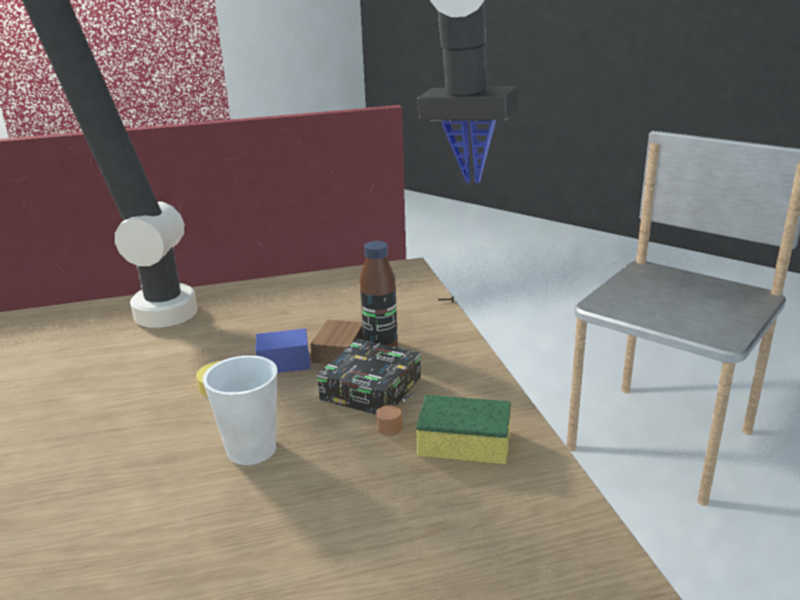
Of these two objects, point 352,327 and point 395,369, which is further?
point 352,327

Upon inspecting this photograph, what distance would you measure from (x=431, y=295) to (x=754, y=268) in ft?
8.50

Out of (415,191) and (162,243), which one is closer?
(162,243)

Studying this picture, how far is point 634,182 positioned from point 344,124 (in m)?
2.51

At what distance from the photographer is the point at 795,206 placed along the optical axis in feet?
6.13

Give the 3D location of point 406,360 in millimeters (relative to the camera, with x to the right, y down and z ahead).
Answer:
(8, 74, 903)

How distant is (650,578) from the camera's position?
63.3cm

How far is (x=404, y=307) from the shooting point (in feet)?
3.67

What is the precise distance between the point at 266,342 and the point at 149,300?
0.784 feet

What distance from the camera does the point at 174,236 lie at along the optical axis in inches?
41.81

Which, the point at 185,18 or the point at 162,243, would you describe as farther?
the point at 185,18

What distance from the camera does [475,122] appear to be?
0.92 m

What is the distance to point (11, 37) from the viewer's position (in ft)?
6.78

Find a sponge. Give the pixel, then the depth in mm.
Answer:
[464,429], 767 mm

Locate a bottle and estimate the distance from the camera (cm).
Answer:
(378, 296), 95.3 cm

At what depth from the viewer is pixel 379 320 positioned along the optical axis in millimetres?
968

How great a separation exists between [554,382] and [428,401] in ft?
5.68

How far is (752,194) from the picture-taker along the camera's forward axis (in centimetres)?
193.5

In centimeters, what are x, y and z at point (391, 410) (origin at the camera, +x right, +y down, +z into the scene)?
(-1.0, 12.5, 83.4)
